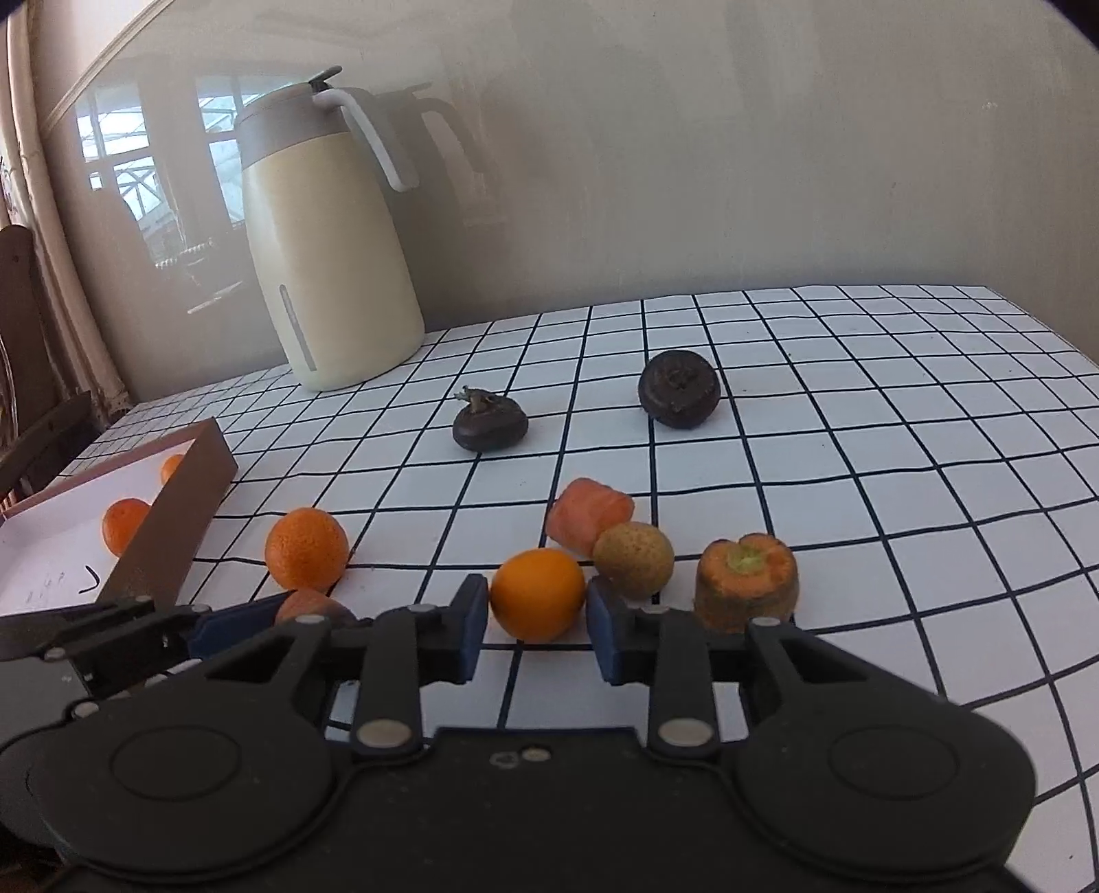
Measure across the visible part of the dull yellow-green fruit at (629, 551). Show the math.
Real size ≈ 2.8 cm
Opposite edges: (607, 530), (664, 585)
Size in the image = √((664 - 607)² + (585 - 530)²) = 79 px
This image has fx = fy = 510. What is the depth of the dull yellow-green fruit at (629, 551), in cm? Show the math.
Distance from the camera = focal length × real size / size in the image = 510 × 2.8 / 79 = 18.1 cm
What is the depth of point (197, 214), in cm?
48.4
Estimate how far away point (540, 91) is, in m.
0.37
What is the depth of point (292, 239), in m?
0.35
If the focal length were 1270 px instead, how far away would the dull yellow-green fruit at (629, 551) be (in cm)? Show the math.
Distance from the camera = focal length × real size / size in the image = 1270 × 2.8 / 79 = 45.0 cm
